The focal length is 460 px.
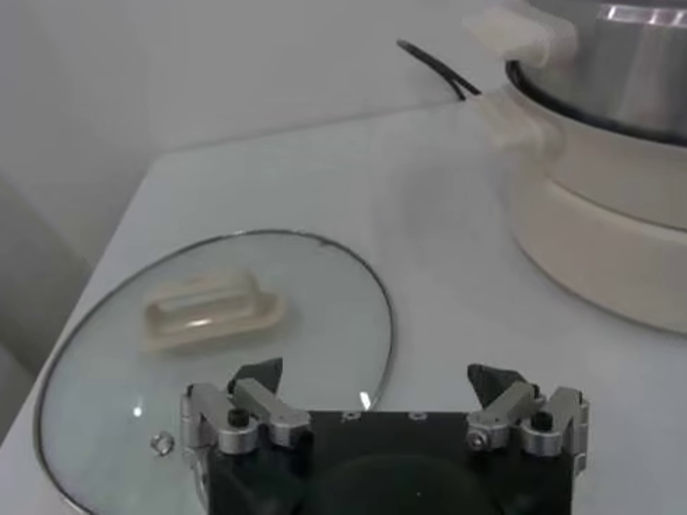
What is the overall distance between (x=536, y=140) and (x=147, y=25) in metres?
0.50

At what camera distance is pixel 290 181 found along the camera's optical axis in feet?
1.86

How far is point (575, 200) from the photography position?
317 millimetres

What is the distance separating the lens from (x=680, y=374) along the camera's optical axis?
301 mm

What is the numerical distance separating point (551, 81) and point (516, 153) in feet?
0.16

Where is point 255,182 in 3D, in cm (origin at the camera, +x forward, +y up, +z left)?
(57.6, 9.3, 11.0)

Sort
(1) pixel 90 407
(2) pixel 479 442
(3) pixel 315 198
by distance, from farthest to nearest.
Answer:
(3) pixel 315 198 > (1) pixel 90 407 > (2) pixel 479 442

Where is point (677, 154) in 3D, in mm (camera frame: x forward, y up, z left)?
(243, 55, -180)

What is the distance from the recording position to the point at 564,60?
0.875 feet

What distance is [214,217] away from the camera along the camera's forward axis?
530 mm

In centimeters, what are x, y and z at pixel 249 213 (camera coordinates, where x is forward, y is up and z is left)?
(52.7, 5.0, 10.7)

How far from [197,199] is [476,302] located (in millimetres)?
362

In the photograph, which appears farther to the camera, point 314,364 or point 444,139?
point 444,139

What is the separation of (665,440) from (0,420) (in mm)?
827

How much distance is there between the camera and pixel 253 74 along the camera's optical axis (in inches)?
24.41

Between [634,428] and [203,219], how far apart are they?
450 millimetres

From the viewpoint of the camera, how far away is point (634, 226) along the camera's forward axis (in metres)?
0.29

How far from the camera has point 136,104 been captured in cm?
63.0

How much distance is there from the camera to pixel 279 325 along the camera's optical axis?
384mm

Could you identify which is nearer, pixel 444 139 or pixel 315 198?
pixel 315 198

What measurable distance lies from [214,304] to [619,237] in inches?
11.33

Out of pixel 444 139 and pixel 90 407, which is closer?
pixel 90 407

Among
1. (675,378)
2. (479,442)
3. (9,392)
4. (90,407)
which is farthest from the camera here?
(9,392)
